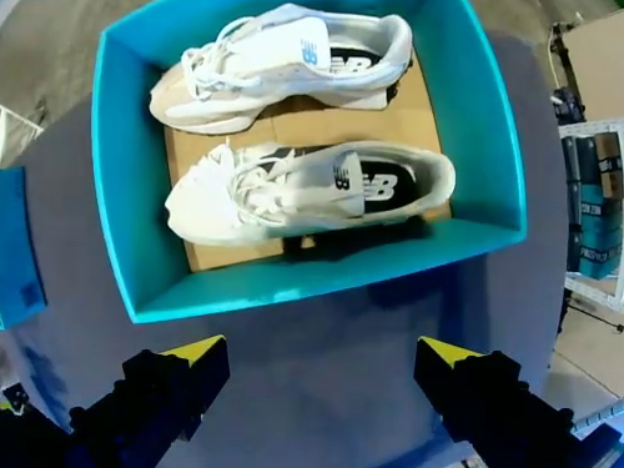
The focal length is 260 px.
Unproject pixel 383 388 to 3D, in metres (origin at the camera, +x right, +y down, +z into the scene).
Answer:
(0.114, 0.248, 0.358)

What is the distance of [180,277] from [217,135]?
7.00 inches

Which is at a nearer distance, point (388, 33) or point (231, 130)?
point (388, 33)

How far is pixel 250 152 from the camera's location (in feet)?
0.828

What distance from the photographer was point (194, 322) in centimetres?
33.2

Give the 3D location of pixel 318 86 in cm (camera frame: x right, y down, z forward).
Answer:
(0.5, -13.6, 21.5)

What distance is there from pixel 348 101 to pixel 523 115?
0.321m

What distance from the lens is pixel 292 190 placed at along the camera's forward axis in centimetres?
21.7

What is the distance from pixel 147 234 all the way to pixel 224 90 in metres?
0.161

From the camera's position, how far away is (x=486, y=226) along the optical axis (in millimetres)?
238

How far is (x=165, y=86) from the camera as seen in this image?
0.709 feet

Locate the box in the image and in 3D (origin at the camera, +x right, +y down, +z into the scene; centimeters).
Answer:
[318,273], at (0.5, 3.2, 20.8)

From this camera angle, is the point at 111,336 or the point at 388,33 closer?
the point at 388,33

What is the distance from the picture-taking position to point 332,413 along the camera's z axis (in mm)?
362

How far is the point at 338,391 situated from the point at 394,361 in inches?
3.92

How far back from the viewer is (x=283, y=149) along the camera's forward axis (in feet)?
0.831

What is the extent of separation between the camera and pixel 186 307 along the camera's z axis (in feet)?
0.610
